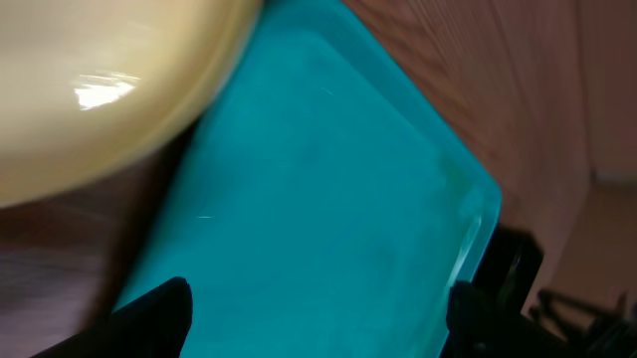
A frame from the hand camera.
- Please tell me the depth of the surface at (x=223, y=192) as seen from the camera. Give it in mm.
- Around 169 mm.
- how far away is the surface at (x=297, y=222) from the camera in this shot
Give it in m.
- About 0.211 m.
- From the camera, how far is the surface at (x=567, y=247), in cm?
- It's roughly 91.7 cm from the lens.
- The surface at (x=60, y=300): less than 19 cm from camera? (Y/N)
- Y
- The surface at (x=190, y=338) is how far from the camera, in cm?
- About 17.9 cm.
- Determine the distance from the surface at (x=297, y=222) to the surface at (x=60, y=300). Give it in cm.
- The distance is about 12.4 cm.
